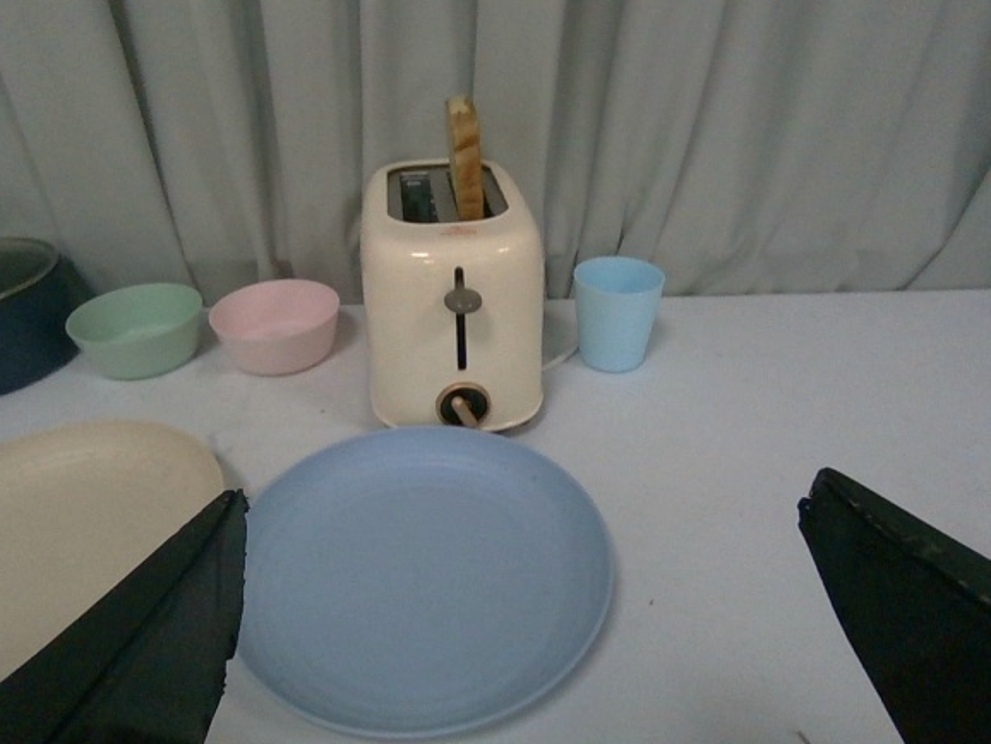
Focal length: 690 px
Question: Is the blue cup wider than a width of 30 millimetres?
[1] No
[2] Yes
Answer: [2]

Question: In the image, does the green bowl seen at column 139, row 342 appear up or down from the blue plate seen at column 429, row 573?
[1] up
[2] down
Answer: [1]

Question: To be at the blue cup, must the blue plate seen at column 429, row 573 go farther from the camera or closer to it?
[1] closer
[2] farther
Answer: [2]

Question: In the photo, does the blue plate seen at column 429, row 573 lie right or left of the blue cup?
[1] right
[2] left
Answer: [2]

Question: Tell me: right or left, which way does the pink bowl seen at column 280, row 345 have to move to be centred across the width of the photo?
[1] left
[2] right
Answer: [2]

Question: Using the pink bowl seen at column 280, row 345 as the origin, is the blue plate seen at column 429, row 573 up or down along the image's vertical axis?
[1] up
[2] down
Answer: [2]

